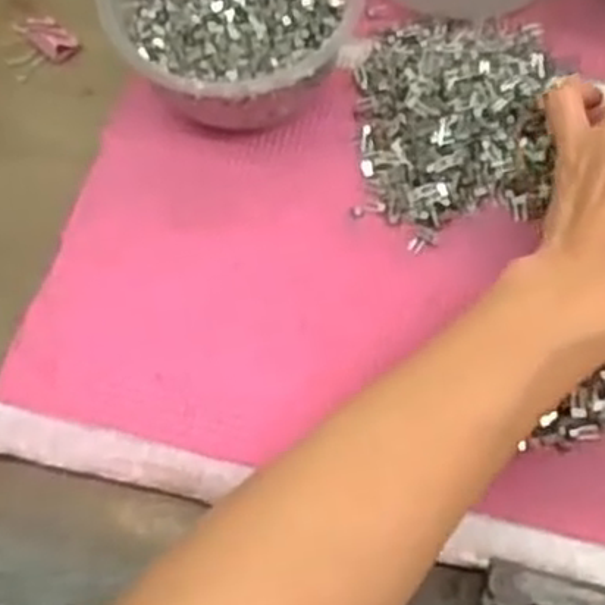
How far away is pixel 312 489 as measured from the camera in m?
0.32

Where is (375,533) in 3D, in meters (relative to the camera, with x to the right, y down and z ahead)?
(0.024, 0.074, 0.325)

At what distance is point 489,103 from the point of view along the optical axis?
457 millimetres

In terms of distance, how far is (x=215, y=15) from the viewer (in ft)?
1.55

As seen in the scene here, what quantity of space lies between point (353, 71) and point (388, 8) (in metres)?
0.05

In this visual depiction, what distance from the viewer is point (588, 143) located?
41.1 centimetres

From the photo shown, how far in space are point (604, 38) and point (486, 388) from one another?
0.766 feet

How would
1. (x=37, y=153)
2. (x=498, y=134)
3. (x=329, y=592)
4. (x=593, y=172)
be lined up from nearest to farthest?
(x=329, y=592), (x=593, y=172), (x=498, y=134), (x=37, y=153)

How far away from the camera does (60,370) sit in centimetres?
42.1

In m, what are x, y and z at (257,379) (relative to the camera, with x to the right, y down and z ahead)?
(-0.018, 0.032, 0.428)

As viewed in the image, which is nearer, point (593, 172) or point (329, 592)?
point (329, 592)

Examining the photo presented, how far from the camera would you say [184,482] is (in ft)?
1.33

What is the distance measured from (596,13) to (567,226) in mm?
161

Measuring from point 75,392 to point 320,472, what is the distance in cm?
13.6

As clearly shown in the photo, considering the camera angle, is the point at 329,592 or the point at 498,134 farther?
the point at 498,134

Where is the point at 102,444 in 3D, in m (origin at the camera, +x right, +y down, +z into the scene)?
(-0.080, 0.056, 0.412)

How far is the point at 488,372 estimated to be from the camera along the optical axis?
34.8 centimetres

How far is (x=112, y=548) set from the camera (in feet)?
1.35

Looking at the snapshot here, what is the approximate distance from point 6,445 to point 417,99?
23.3 centimetres

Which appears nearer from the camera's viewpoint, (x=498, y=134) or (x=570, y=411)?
(x=570, y=411)

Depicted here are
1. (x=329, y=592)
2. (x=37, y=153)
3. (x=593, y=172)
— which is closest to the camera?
(x=329, y=592)

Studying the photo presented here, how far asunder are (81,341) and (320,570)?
0.533 feet

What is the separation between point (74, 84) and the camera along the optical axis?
1.684 feet
